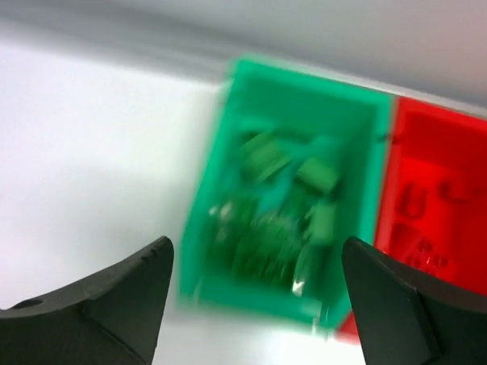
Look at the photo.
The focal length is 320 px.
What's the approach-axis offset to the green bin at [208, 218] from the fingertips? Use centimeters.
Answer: 6 cm
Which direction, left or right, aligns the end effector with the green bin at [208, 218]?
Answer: Left
